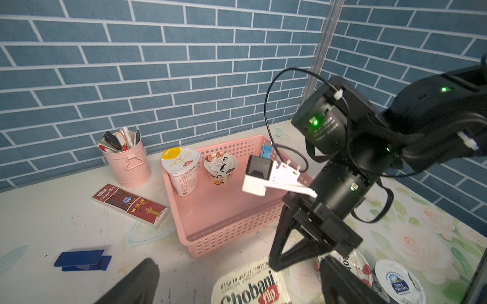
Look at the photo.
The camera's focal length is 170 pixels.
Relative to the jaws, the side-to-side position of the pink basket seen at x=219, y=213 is 0.05 metres to the left.
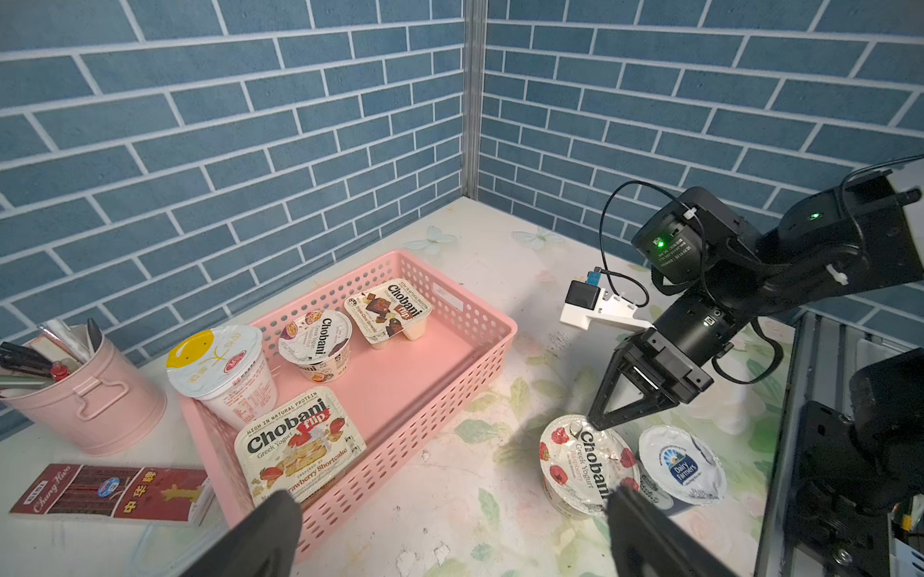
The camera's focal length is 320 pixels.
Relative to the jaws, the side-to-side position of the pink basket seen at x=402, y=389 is 0.07 metres to the left.
